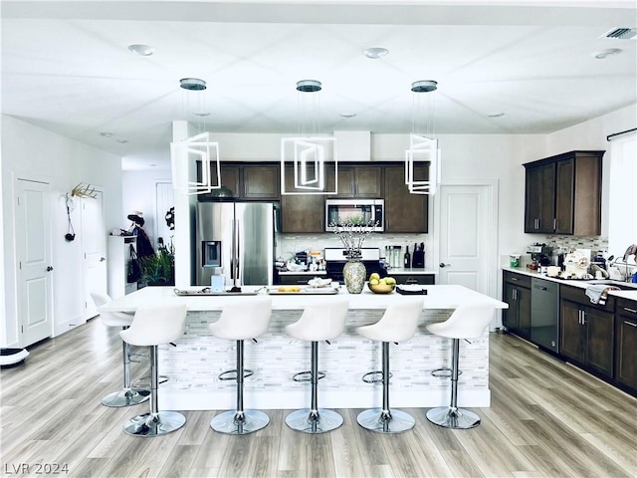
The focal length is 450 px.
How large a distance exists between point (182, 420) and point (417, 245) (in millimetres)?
3870

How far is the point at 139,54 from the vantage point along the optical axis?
326cm

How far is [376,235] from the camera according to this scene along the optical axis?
6129mm

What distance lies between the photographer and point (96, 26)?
2812 mm

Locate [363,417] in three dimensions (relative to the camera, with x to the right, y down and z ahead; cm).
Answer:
(34, 136, 339)

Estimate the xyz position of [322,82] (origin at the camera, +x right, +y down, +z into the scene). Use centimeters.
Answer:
(4, -139, 396)

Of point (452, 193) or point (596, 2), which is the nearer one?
point (596, 2)

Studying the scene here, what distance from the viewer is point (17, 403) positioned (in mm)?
3730

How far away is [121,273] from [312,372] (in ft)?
19.4

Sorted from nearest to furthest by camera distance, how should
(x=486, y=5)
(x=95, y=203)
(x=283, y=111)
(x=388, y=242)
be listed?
(x=486, y=5)
(x=283, y=111)
(x=388, y=242)
(x=95, y=203)

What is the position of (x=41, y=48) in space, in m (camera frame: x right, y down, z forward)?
(-1.95, -1.34, 3.15)

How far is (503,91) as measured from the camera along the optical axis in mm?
4191

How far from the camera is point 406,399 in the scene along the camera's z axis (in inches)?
144

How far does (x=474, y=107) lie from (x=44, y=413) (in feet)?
16.0

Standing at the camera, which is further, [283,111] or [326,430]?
[283,111]

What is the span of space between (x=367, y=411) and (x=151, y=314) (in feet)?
5.91

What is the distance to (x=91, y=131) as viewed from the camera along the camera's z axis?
5.95 meters

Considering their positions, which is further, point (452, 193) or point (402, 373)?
point (452, 193)

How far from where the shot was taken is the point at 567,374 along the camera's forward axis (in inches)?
174

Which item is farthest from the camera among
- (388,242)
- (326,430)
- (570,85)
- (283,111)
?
(388,242)

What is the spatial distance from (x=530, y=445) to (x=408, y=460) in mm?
877

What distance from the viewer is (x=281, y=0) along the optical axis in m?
2.03

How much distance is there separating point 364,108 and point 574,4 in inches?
112
